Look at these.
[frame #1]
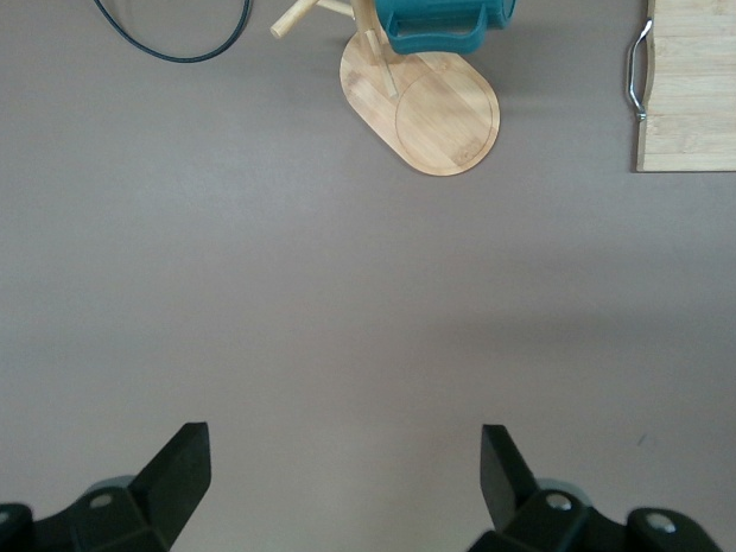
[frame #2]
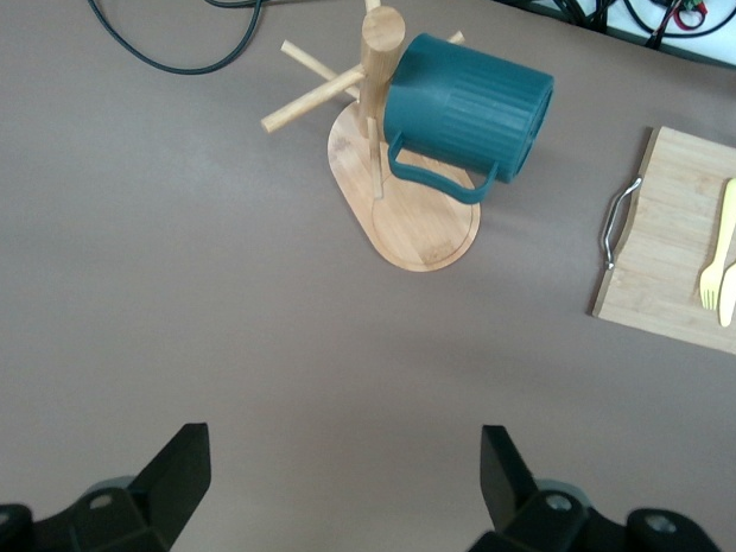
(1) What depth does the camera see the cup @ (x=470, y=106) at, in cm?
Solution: 30.0
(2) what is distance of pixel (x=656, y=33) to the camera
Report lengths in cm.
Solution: 53.9
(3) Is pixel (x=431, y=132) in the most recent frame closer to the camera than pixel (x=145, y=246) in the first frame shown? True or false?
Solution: true
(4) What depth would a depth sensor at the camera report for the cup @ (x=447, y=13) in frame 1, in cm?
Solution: 34.9
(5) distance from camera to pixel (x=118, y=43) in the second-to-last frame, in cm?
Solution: 59.3
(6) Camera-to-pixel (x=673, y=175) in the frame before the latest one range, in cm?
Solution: 57.1
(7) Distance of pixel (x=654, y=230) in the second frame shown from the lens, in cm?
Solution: 55.0
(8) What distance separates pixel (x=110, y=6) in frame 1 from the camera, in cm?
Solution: 58.8
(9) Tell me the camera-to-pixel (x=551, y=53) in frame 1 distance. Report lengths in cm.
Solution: 56.1
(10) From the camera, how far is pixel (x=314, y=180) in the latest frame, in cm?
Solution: 54.6
